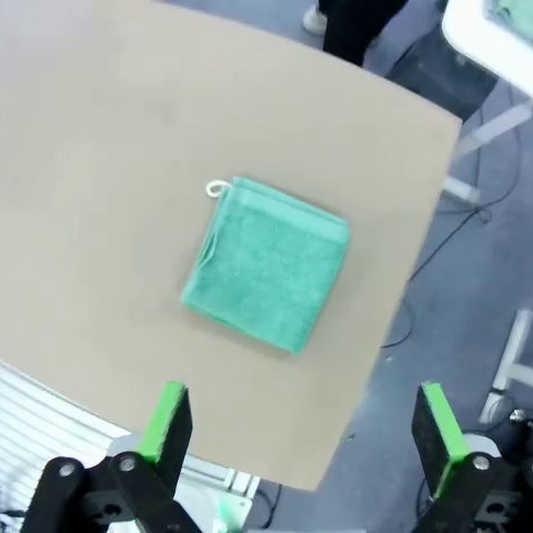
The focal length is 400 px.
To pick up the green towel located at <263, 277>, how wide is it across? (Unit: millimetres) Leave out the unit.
169
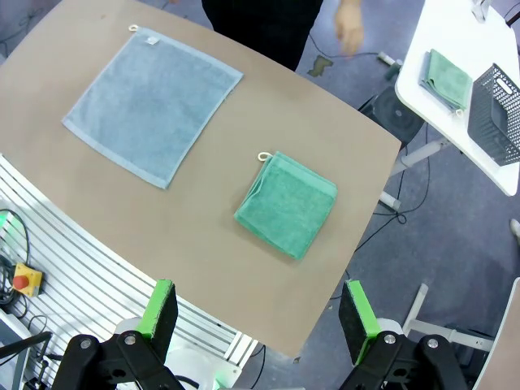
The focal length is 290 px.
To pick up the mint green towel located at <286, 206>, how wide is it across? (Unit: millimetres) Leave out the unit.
166
